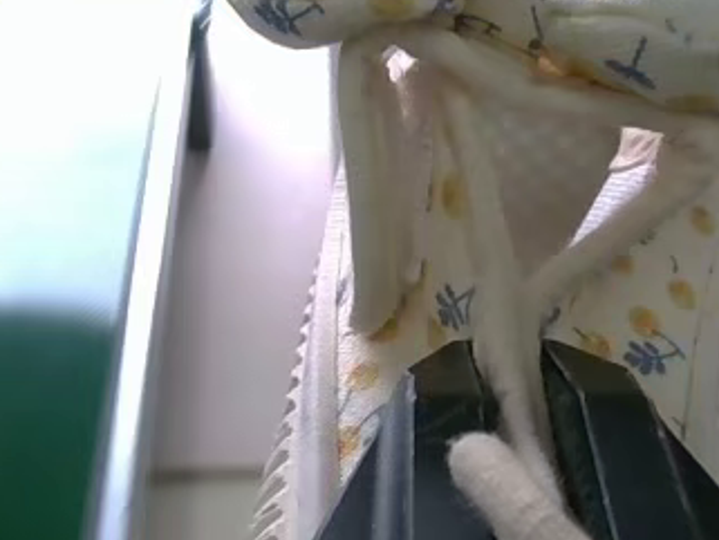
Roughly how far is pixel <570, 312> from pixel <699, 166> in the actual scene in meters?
Around 0.026 m.
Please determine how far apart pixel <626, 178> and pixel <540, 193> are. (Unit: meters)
Around 0.012 m.
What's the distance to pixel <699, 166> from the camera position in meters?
Around 0.112 m.
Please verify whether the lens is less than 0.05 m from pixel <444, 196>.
No.
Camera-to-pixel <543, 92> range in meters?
Around 0.108 m.
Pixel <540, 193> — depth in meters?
Around 0.118 m.
